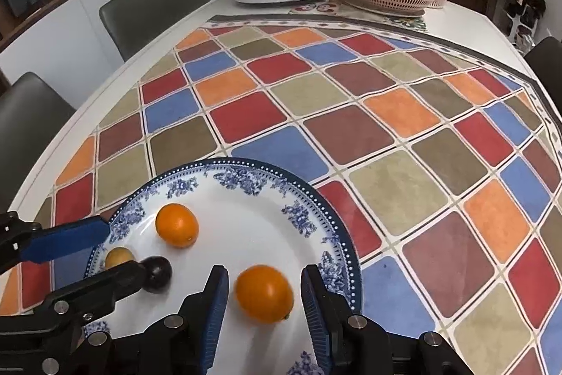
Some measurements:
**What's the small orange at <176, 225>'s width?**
3.6 centimetres

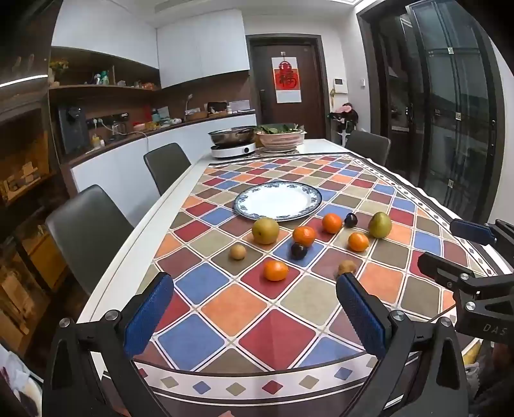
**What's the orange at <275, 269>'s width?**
3.4 centimetres

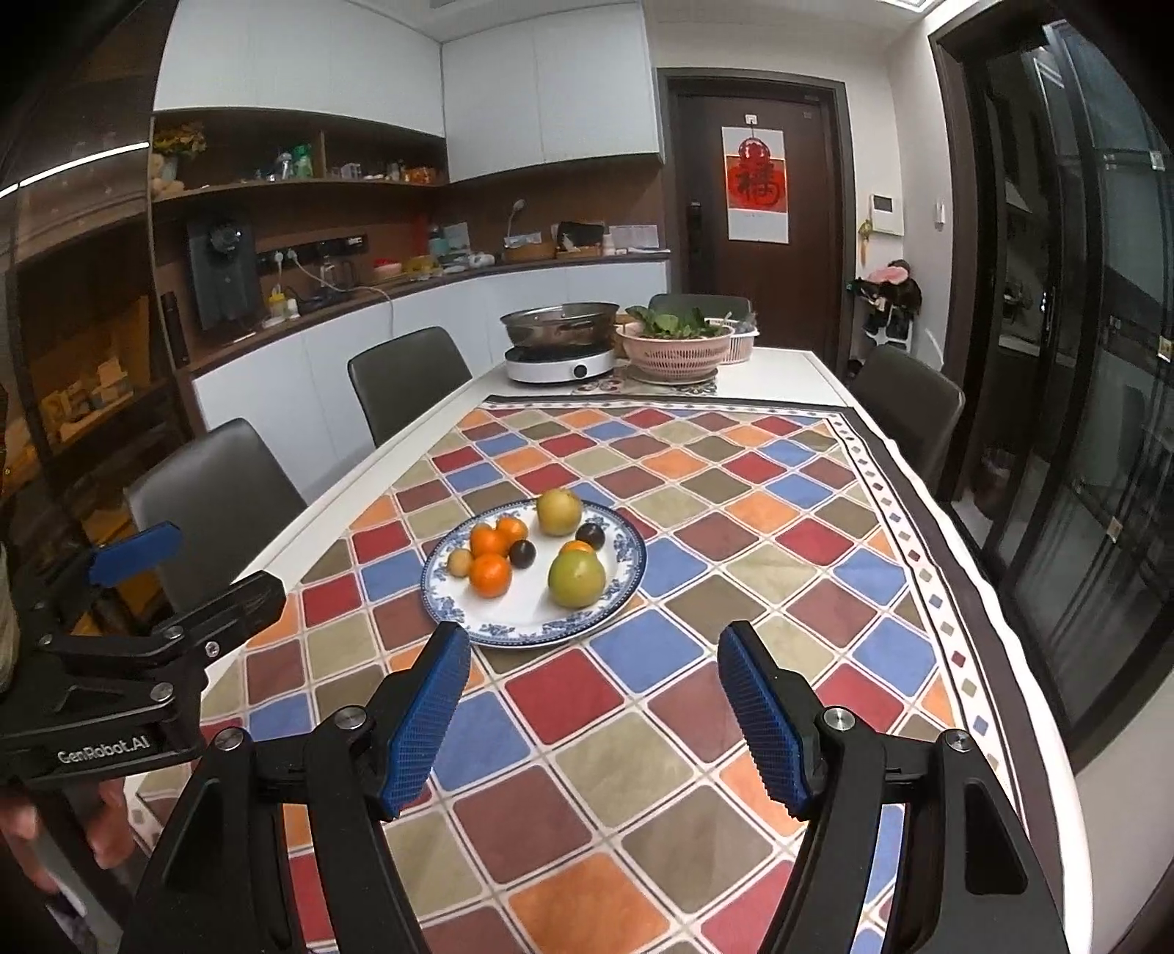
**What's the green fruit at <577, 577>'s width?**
4.8 centimetres

